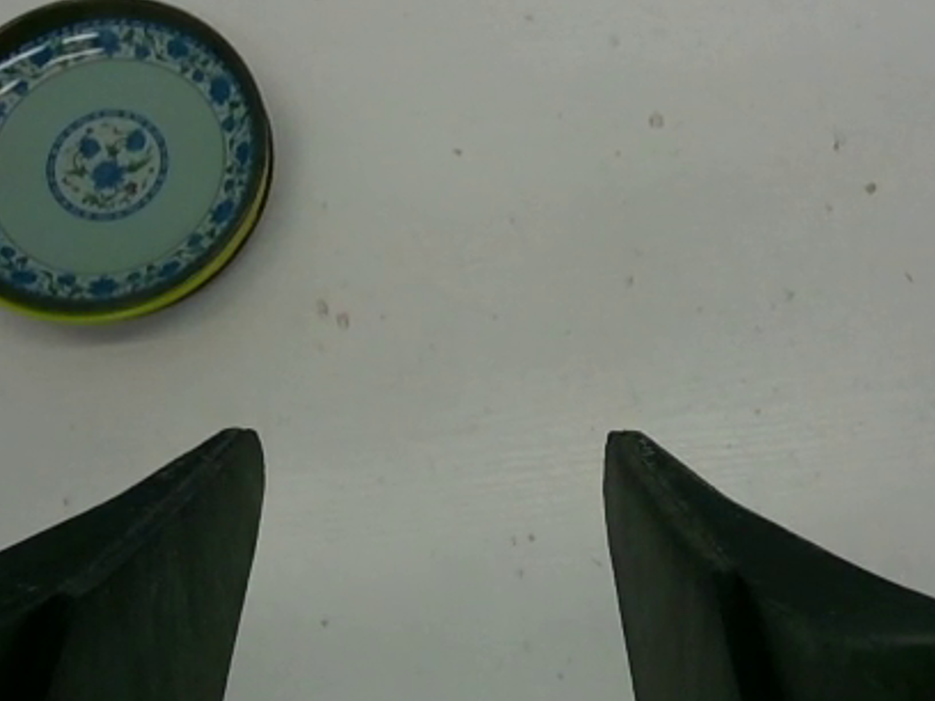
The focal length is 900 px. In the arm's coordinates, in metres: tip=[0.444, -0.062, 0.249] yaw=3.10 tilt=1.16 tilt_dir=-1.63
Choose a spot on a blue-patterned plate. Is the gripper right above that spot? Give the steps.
Blue-patterned plate: at (95, 145)
Spot straight below the gripper: (436, 545)
Offset right in the picture ~ -0.153 m
Offset up in the picture ~ 0.175 m
Picture right, in the arm's axes = (cos(yaw), sin(yaw)) = (cos(3.10), sin(3.10)) = (-0.999, 0.042)
Picture up, in the arm's axes = (-sin(yaw), cos(yaw)) = (-0.042, -0.999)
Move = offset right * picture right + offset up * picture up = -0.153 * (-0.999, 0.042) + 0.175 * (-0.042, -0.999) = (0.145, -0.181) m
Goal = tip + move = (0.444, -0.062) + (0.145, -0.181) = (0.589, -0.243) m
Length of the move = sqrt(0.145**2 + (-0.181)**2) = 0.232 m
Lined up (within 0.02 m)? 0.232 >= 0.02, so no
